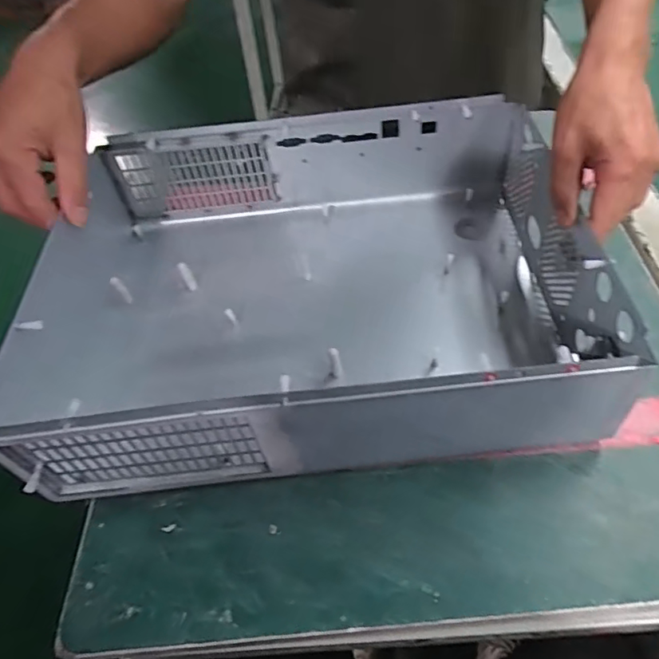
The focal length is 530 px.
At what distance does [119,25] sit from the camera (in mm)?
497

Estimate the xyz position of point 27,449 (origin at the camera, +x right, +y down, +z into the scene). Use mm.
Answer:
(-189, 76, 351)

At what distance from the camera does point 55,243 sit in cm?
43.8

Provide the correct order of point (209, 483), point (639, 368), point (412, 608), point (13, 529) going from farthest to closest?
point (13, 529), point (209, 483), point (412, 608), point (639, 368)

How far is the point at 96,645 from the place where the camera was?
34.8 centimetres

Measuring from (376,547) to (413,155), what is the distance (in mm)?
387

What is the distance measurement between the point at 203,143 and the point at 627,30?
1.246 feet

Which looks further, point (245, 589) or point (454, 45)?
point (454, 45)

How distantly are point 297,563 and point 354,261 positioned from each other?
0.289 metres

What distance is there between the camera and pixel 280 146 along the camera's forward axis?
0.544 metres

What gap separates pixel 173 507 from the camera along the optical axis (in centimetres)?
40.3

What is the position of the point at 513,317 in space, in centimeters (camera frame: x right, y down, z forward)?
(17.0, -1.1, 48.1)

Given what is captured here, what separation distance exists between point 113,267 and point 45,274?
94mm

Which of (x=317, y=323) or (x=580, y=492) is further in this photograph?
(x=317, y=323)

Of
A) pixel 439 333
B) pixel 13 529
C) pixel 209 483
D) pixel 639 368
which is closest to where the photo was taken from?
pixel 639 368

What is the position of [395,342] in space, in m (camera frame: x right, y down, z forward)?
(0.059, 0.012, 0.470)

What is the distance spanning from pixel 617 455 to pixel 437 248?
0.835 feet

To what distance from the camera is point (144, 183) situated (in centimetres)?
57.8

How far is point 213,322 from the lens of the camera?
1.687ft

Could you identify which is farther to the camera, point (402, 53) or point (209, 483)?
point (402, 53)

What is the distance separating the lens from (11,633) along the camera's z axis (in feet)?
4.500

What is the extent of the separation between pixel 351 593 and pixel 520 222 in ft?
1.290

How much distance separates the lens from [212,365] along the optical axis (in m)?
0.494
